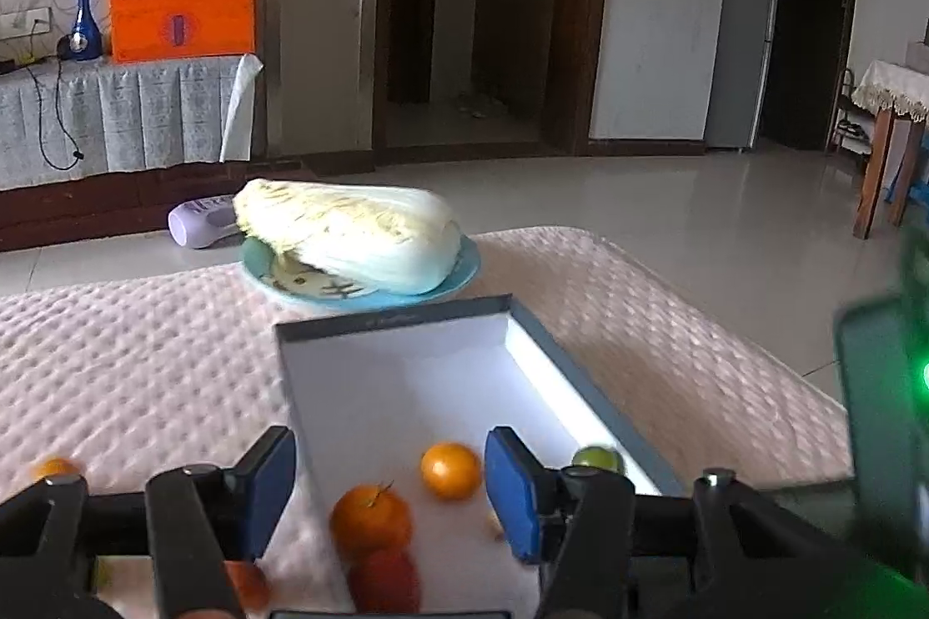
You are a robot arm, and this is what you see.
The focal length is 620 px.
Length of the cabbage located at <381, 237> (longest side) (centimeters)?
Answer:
19.5 centimeters
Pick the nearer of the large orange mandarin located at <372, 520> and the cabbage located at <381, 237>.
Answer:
the large orange mandarin
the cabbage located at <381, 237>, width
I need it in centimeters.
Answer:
7.6 centimeters
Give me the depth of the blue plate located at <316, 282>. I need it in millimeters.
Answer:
535 millimeters
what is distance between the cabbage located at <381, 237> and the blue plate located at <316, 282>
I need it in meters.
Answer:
0.084 meters
